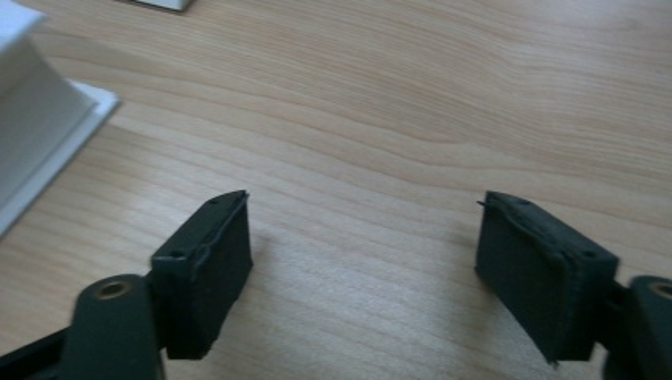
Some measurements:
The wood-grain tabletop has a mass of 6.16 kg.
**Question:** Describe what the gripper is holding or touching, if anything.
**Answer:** The gripper isn't holding anything; there is only bare surface visible between its open jaws.

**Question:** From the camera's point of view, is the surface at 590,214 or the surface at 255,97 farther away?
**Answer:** the surface at 255,97

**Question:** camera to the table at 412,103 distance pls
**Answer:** It's 134 millimeters away.

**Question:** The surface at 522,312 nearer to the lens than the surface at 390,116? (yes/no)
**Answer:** yes

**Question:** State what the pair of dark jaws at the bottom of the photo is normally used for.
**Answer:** Gripping and picking up objects

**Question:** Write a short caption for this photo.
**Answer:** A gripper's two dark jaws are open above a light wood-grain surface, with a white object at the left edge.

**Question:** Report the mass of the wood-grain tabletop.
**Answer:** The wood-grain tabletop has a mass of 6.16 kg.

